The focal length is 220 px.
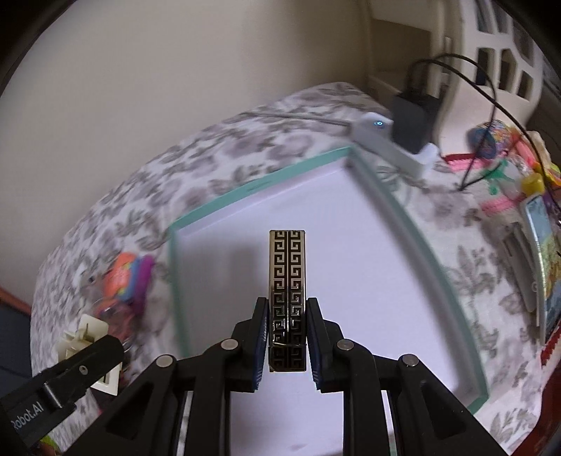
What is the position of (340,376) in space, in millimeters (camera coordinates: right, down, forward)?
(20, 47, 66)

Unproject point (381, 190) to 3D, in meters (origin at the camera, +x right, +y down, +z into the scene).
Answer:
(0.097, -0.057, 0.196)

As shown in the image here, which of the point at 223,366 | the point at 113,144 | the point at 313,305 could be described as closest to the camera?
the point at 223,366

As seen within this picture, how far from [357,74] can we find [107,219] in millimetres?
642

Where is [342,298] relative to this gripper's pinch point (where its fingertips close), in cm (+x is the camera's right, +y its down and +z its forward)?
(4.8, 0.7, 4.9)

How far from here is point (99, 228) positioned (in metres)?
0.336

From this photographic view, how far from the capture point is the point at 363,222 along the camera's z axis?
0.671 feet

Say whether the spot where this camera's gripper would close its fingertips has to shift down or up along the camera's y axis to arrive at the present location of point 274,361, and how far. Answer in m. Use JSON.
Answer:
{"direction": "down", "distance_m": 0.024}

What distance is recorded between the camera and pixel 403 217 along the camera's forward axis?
0.175 metres

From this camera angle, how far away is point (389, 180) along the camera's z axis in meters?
0.223

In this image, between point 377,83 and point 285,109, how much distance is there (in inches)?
9.23

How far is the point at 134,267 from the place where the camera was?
0.785ft

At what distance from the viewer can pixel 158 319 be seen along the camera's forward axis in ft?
0.696

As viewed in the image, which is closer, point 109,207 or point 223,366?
point 223,366

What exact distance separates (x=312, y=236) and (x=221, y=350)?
15.4 centimetres

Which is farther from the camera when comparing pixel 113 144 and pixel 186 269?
pixel 113 144

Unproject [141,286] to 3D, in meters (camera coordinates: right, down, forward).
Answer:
(-0.183, 0.049, 0.229)

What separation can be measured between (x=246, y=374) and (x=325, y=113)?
37.2 cm

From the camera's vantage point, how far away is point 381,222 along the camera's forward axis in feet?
0.657

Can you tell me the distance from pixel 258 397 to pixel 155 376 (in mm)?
132

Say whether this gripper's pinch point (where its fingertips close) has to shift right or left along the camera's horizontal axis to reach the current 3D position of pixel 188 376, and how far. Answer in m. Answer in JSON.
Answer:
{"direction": "left", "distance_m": 0.037}

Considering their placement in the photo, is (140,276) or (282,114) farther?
(282,114)

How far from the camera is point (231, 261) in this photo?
8.64 inches

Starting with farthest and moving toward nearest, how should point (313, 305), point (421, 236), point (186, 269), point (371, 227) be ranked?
point (186, 269)
point (371, 227)
point (421, 236)
point (313, 305)

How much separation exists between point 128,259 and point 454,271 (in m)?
0.386

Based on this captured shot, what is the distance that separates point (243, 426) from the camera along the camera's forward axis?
14.3cm

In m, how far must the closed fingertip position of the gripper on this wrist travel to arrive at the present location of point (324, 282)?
0.068
